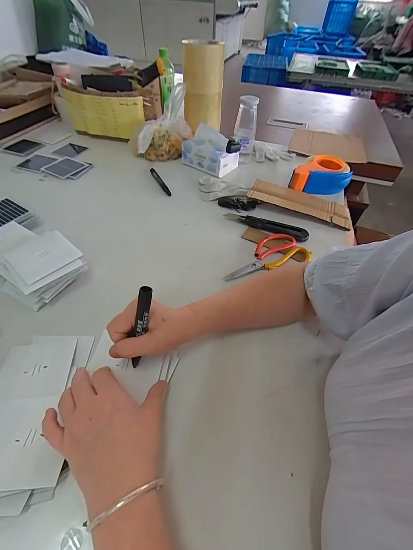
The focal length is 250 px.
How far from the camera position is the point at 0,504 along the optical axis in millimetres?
227

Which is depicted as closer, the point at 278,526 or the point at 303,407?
the point at 278,526

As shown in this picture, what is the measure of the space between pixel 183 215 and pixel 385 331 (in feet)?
1.46

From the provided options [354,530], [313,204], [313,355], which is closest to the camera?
[354,530]

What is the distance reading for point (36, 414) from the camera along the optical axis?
28.6 centimetres

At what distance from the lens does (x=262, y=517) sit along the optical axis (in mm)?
262

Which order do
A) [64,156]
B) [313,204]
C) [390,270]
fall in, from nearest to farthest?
[390,270], [313,204], [64,156]

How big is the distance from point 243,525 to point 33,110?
1.15 meters

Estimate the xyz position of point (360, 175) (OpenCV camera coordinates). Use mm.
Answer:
(505, -328, 830)

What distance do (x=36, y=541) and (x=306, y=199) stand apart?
71.1cm

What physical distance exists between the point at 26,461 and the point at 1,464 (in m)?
0.02

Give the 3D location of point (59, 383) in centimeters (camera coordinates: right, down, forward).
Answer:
(-18.4, 13.7, 31.8)

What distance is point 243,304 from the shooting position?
36.3 cm

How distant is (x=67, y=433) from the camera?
0.764ft

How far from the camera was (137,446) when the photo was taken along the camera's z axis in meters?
0.22

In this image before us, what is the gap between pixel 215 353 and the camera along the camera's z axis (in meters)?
0.38

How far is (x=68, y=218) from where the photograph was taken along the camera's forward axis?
574 mm

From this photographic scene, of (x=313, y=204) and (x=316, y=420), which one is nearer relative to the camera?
(x=316, y=420)

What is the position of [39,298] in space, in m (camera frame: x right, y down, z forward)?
(-0.262, 0.037, 0.398)

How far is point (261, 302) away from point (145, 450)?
240 mm

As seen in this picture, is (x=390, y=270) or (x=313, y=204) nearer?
(x=390, y=270)

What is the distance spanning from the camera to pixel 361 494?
206 mm

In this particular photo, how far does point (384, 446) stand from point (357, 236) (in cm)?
93.4
